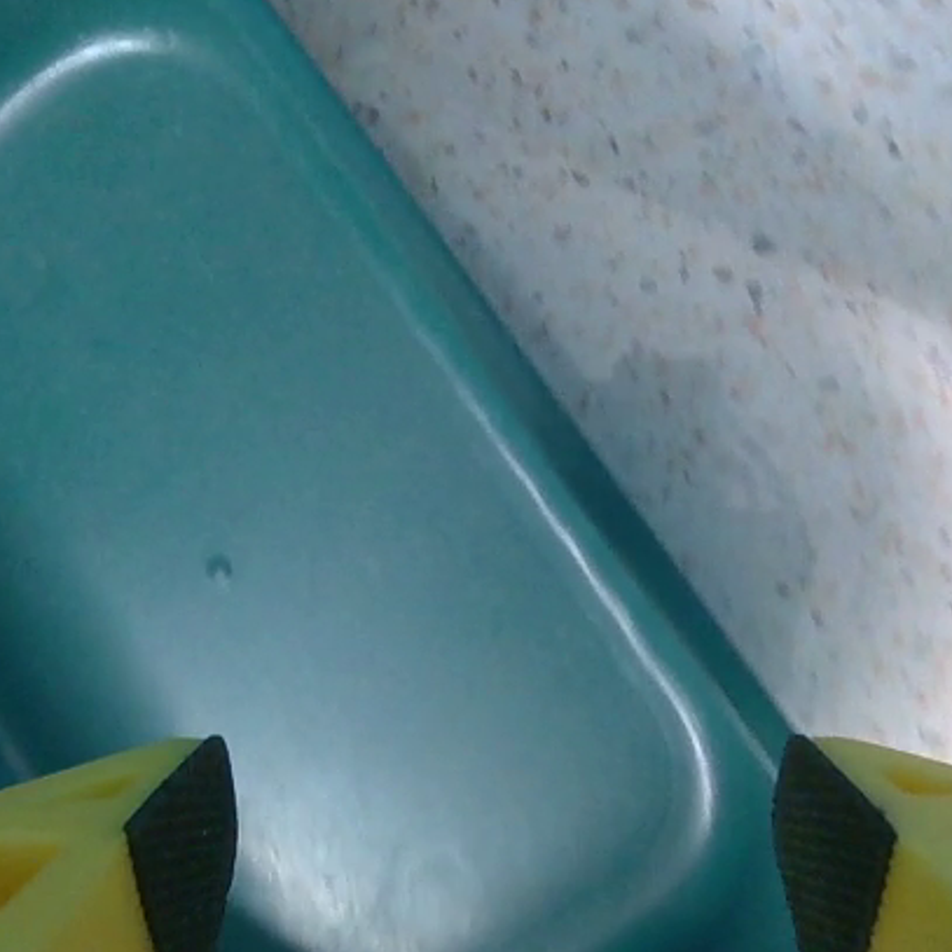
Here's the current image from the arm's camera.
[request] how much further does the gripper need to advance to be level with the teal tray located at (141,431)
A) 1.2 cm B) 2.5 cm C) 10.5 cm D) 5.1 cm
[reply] C) 10.5 cm
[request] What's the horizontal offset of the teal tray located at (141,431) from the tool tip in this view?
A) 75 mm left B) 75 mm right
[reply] A) 75 mm left
